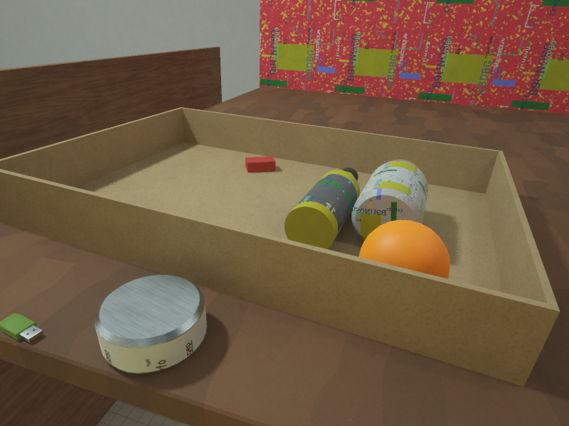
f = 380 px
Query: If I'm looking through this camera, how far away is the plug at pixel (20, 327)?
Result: 31.4 centimetres.
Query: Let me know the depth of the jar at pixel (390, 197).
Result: 41.4 centimetres.
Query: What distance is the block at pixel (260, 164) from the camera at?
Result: 65.9 centimetres.
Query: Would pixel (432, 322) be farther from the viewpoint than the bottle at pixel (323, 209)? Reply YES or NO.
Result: NO.
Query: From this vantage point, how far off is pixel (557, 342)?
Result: 33.1 centimetres.
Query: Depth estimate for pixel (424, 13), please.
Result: 125.7 centimetres.
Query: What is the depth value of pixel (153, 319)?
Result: 29.0 centimetres.
